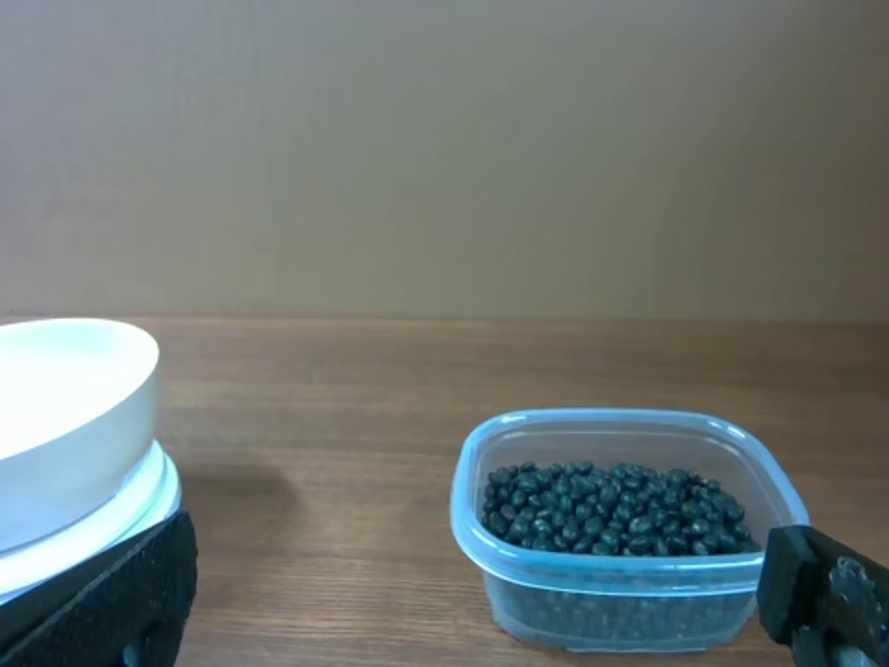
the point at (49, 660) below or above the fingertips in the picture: Below.
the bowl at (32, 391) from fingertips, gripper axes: Left by 29.5 cm; down by 12.2 cm; forward by 25.8 cm.
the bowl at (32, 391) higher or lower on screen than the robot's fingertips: Higher.
